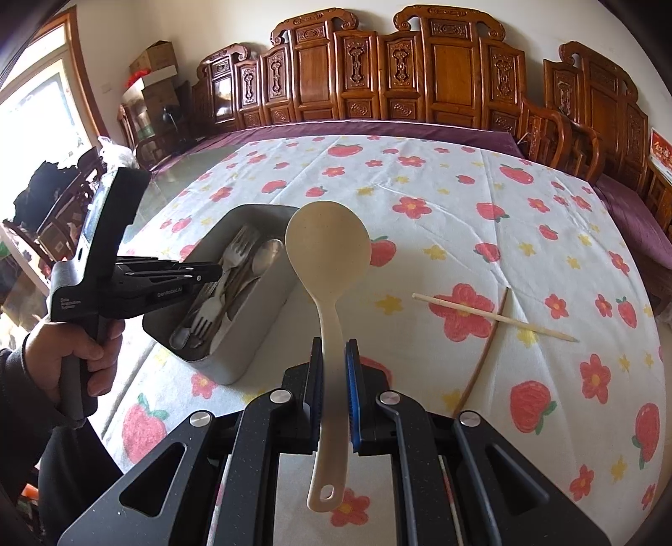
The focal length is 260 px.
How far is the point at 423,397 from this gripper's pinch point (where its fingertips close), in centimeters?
10.8

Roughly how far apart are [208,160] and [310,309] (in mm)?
714

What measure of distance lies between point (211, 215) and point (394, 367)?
411 mm

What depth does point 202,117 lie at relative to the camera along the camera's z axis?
1.439m

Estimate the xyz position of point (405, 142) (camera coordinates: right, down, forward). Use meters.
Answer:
(0.167, -0.332, 0.528)

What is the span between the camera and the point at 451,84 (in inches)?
31.85

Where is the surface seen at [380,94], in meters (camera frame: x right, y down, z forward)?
(0.218, -0.900, 0.978)

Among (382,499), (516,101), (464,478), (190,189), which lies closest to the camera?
(464,478)

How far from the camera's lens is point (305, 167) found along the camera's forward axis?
49.4cm

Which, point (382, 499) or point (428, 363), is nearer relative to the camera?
point (382, 499)

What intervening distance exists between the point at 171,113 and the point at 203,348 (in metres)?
1.859

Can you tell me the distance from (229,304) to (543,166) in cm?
70.2

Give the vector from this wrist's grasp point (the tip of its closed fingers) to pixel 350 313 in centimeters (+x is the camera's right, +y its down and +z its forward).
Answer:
(1.5, -0.7, 12.3)

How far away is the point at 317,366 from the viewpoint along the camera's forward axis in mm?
98

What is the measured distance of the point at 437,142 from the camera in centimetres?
51.6

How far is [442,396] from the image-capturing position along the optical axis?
185 millimetres

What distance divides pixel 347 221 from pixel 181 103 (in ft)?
7.304

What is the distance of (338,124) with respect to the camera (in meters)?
1.056

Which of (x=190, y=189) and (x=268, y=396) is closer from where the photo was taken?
(x=268, y=396)

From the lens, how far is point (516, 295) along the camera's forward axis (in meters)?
0.230

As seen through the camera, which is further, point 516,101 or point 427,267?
point 516,101

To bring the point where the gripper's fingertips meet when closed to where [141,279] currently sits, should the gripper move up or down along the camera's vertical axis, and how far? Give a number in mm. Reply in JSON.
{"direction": "up", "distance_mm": 39}

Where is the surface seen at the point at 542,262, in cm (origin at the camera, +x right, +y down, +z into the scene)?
(26.5, -2.7, 25.2)

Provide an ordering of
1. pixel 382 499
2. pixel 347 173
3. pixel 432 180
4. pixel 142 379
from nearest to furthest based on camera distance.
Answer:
1. pixel 382 499
2. pixel 142 379
3. pixel 432 180
4. pixel 347 173

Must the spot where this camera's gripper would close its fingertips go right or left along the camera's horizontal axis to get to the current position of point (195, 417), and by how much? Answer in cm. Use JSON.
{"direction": "left", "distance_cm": 4.4}

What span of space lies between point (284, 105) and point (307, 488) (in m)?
1.588

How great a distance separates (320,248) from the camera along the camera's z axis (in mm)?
148
